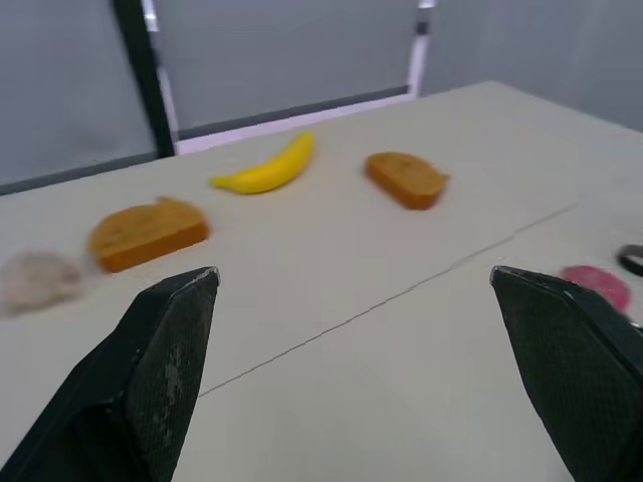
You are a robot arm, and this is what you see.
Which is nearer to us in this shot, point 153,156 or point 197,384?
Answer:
Point 197,384.
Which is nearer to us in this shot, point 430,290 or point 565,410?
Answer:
Point 565,410.
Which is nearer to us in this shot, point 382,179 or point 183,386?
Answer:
Point 183,386.
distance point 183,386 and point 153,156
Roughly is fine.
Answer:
Roughly 952 mm.
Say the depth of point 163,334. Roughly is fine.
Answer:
Roughly 68 mm.
